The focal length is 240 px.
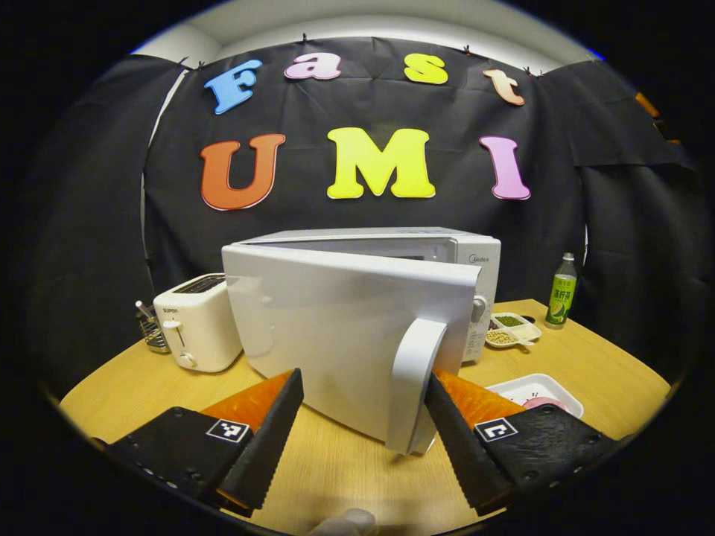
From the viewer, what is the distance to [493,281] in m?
0.309

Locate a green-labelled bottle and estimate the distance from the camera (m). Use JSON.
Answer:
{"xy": [561, 298], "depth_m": 0.398}

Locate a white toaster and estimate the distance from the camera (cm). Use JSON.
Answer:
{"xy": [196, 331], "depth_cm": 30.7}

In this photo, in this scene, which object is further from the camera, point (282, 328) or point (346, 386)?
point (282, 328)

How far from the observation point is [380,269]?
14.4cm

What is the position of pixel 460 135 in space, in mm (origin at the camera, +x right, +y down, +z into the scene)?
(361, -544, 668)

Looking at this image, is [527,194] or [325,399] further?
[527,194]

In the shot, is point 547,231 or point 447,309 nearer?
point 447,309

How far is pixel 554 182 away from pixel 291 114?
3.374 feet

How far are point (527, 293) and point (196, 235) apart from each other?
1.200 m

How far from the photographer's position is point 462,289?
0.120 metres

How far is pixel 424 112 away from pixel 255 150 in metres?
0.609

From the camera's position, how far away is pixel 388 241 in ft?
1.040

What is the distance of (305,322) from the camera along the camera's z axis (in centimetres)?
19.8

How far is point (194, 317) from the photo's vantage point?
304 mm

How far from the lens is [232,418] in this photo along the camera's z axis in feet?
0.248

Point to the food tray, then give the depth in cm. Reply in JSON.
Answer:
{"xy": [535, 388], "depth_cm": 24.6}

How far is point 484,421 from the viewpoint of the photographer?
0.232ft

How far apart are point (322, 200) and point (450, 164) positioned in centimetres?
45.2

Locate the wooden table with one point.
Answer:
(587, 365)

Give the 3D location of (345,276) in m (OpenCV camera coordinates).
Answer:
(-0.008, 0.007, 0.159)

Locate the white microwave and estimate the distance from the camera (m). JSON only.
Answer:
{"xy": [468, 257], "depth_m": 0.297}
